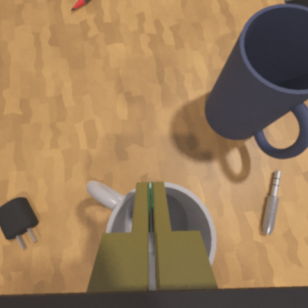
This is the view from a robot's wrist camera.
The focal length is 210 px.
To reach the mug at pixel (283, 61), the hand has to go right.
The up/down move of the end effector in its own frame that lines it up with the mug at pixel (283, 61) is 0.076 meters up.
The forward offset of the mug at pixel (283, 61) from the gripper's fingertips along the gripper's axis is 0.110 meters.
